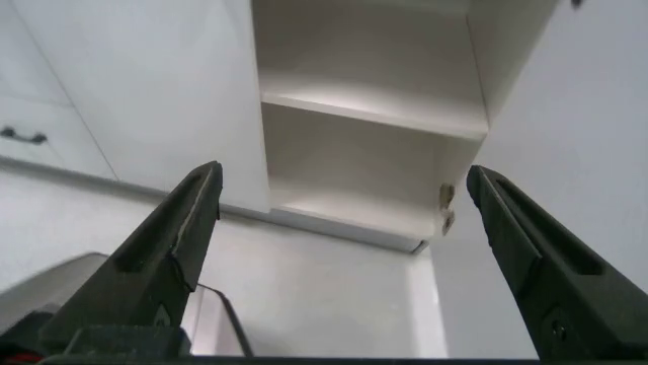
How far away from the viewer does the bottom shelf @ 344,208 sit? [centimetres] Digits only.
76
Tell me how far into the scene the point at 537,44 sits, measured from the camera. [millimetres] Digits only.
414
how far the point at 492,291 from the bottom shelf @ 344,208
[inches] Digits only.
14
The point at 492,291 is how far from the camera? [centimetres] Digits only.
47
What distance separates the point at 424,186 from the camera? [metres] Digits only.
0.81
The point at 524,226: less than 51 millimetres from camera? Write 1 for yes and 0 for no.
0
